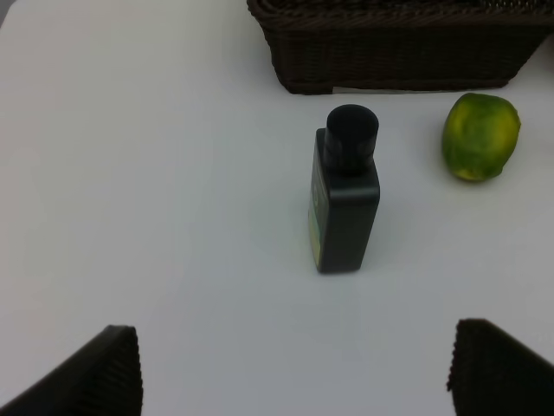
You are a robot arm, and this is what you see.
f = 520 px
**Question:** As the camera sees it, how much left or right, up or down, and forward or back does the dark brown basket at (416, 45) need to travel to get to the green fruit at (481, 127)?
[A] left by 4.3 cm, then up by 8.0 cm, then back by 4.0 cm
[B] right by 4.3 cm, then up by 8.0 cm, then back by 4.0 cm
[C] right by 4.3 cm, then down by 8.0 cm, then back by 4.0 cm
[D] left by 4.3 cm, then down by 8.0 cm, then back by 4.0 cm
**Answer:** C

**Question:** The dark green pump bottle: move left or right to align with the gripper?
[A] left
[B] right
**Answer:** A

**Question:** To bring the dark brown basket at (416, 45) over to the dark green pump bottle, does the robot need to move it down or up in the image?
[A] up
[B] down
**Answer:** B

